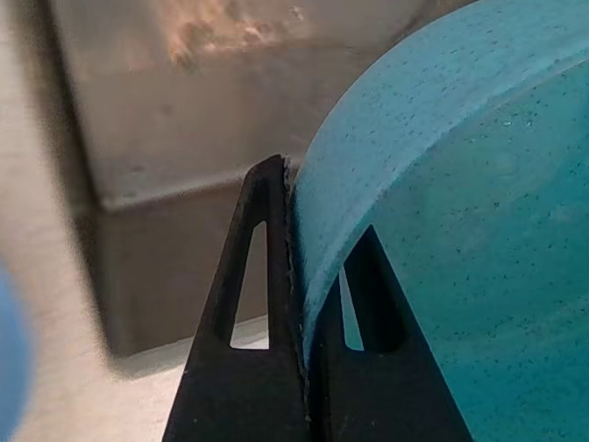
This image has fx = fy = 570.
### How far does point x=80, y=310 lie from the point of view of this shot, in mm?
279

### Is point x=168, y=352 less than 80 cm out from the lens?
yes

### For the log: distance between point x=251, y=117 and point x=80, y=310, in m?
0.28

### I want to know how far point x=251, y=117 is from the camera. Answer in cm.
51

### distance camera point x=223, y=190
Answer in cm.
51

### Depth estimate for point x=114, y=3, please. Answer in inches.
17

